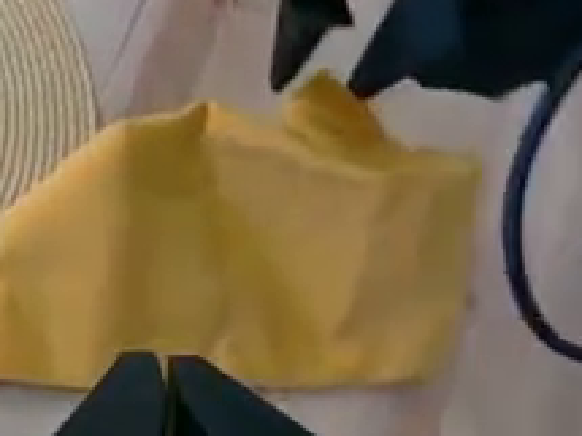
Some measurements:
The surface at (545, 180) or the surface at (315, 253): which one is nearer the camera? That would be the surface at (315, 253).
From the camera, how far is the surface at (20, 421)? I'd say 35.9 centimetres.
How far off is the surface at (96, 353) from whoever took this picture? Looks like 38.1 centimetres.
Tell which is farther away: the surface at (464, 12) or the surface at (166, 185). The surface at (166, 185) sits farther back.
